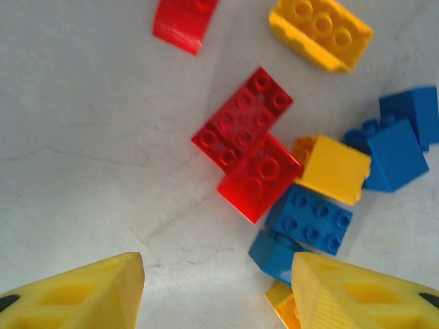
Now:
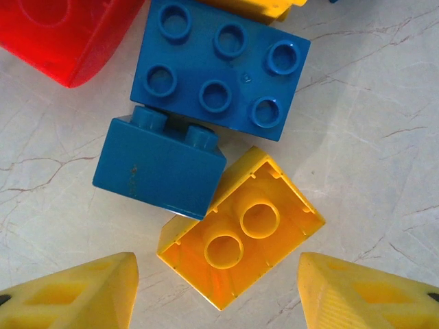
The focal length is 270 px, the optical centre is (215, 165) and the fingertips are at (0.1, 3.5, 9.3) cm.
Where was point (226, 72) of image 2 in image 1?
[317, 224]
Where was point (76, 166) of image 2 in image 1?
[223, 253]
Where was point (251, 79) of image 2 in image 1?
[327, 228]
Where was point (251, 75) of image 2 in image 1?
[328, 226]
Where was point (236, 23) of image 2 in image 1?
[327, 206]
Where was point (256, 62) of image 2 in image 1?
[330, 221]
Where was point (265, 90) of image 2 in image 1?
[333, 233]
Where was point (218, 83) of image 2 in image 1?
[316, 229]
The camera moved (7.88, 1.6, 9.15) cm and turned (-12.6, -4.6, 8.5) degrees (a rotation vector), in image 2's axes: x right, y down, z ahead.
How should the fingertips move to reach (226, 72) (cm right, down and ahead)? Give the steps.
Match in image 1: (317, 224)
Lens distortion: small
Without the rotation = (317, 224) rotated by (12.6, 4.6, -8.5) degrees = (344, 147)
Shift in x = 344 - 226 = 118 px
Pixels from centre = 344 - 215 = 129 px
Depth = (focal length * move right - pixels from centre * move ahead) / shift = (270 * 7.88 - 129 * 9.15) / 118 = (2127.6 - 1180.35) / 118 = 947.25 / 118 = 8.0 cm
Right of the camera = (x - centre x) * depth / focal length = (226 - 215) * 8.0 / 270 = 0.3 cm
Down from the camera = (y - centre y) * depth / focal length = (72 - 165) * 8.0 / 270 = -2.8 cm
Offset = (right, down, depth) - fingertips = (0.3, -2.8, 8.0) - (0.1, 3.5, 9.3) = (0.2, -6.3, -1.3) cm
Would closing now pinch that exact spot? no
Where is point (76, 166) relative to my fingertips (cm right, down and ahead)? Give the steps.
Match in image 1: (223, 253)
Lens distortion: small
Without the rotation = (223, 253) rotated by (12.6, 4.6, -8.5) degrees = (252, 188)
Shift in x = 252 - 76 = 176 px
Pixels from centre = 252 - 215 = 37 px
Depth = (focal length * move right - pixels from centre * move ahead) / shift = (270 * 7.88 - 37 * 9.15) / 176 = (2127.6 - 338.55) / 176 = 1789.05 / 176 = 10.2 cm
Right of the camera = (x - centre x) * depth / focal length = (76 - 215) * 10.2 / 270 = -5.3 cm
Down from the camera = (y - centre y) * depth / focal length = (166 - 165) * 10.2 / 270 = 0.0 cm
Offset = (right, down, depth) - fingertips = (-5.3, 0.0, 10.2) - (0.1, 3.5, 9.3) = (-5.4, -3.5, 0.9) cm
Would closing now pinch that exact spot? no
